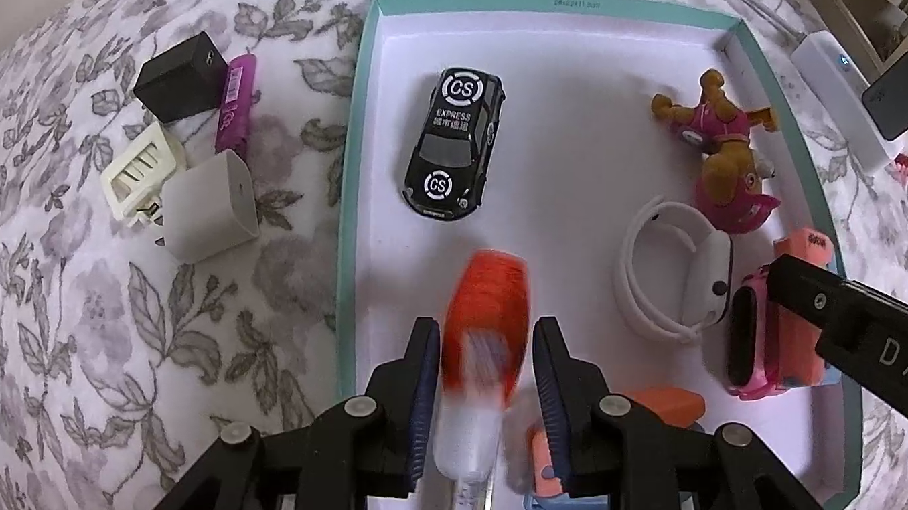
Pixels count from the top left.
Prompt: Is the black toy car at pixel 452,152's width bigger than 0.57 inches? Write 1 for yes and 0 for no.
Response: 1

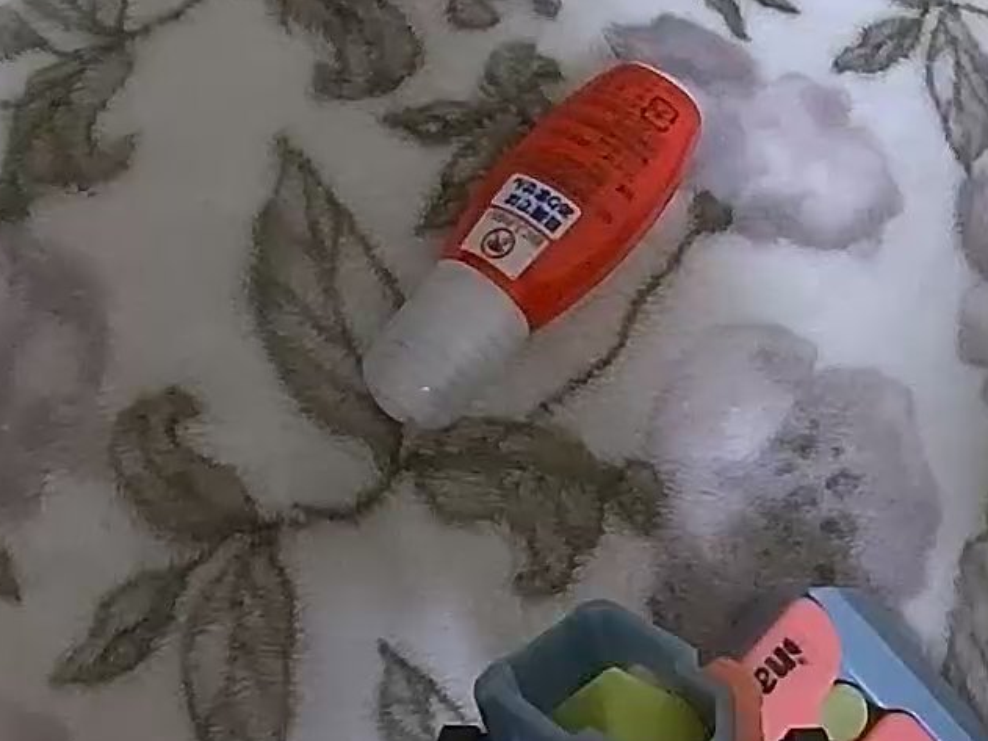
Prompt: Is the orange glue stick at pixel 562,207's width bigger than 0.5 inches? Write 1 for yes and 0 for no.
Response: 1

